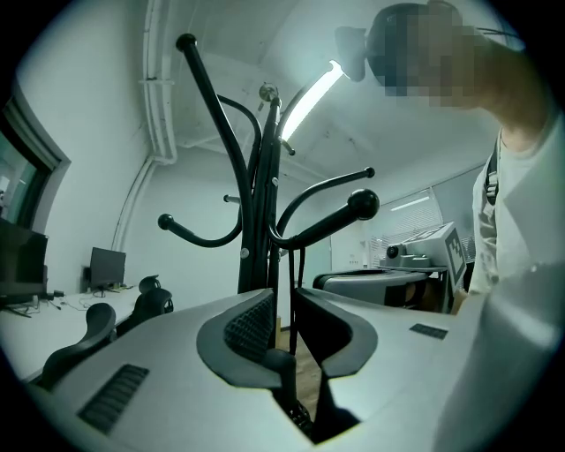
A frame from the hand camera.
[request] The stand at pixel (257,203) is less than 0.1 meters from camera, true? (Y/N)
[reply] N.
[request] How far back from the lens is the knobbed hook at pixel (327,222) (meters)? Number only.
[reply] 0.10
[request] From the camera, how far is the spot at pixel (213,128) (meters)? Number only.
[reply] 2.11
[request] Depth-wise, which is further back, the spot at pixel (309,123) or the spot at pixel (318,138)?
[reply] spot at pixel (318,138)
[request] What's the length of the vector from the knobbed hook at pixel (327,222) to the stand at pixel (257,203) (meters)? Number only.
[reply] 0.10
